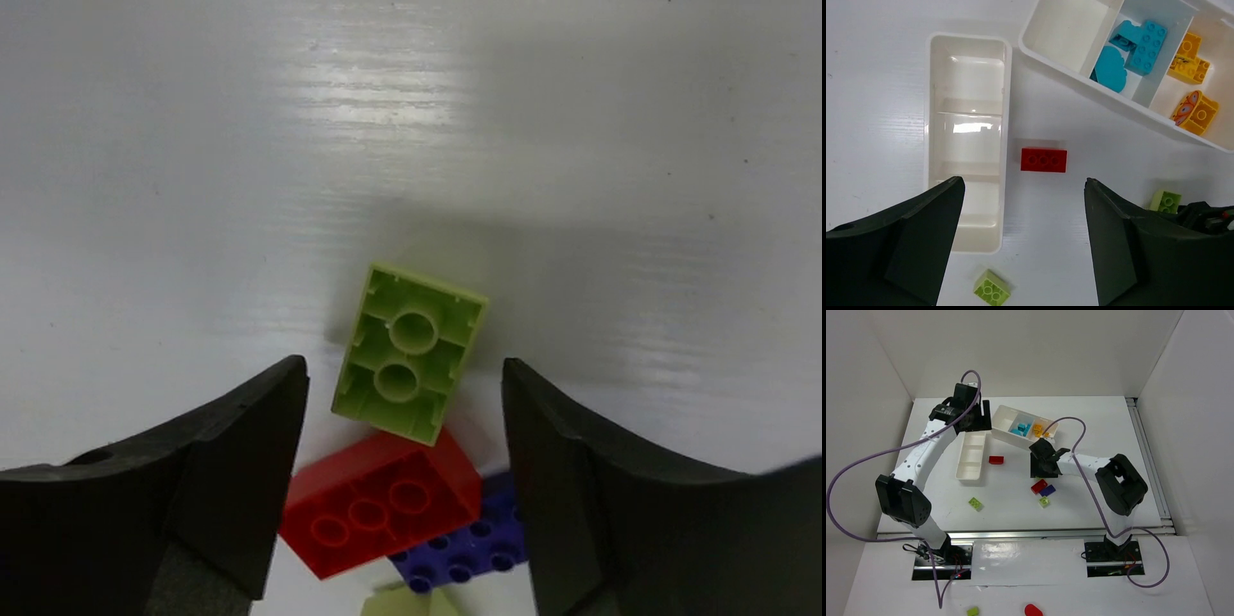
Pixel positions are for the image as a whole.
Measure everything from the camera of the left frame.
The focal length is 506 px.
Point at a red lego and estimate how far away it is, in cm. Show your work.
Pixel: (385, 503)
Edge pixels: (356, 443), (399, 553)
Size in pixels = √((399 - 356)² + (553 - 443)²) = 118 px
Actual size ≈ 3.7 cm
Depth = focal length × actual size / size in pixels = 506 × 3.7 / 118 = 15.9 cm
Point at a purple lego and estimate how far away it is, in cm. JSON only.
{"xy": [469, 550], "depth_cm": 16.9}
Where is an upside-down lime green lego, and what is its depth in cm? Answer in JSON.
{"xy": [408, 353], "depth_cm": 13.6}
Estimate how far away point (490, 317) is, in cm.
15.0
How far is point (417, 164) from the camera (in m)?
0.137
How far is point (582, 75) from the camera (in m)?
0.123
